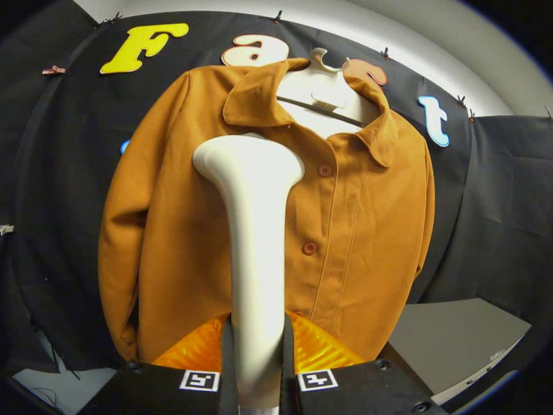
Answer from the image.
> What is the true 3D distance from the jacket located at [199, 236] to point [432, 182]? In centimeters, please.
The segment joining the jacket located at [199, 236] and point [432, 182] has a length of 34.5 centimeters.
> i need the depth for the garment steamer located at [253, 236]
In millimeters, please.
The garment steamer located at [253, 236] sits 122 millimeters from the camera.
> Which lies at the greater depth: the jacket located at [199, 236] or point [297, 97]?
Ranking the jacket located at [199, 236] and point [297, 97] by depth, the farther comes out as point [297, 97].
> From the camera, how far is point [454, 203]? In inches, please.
The distance between the lens and point [454, 203] is 32.2 inches.
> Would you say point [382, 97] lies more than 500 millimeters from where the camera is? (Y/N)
N
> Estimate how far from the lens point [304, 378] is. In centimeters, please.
Along the camera's viewing axis, point [304, 378] is 6.0 centimeters out.
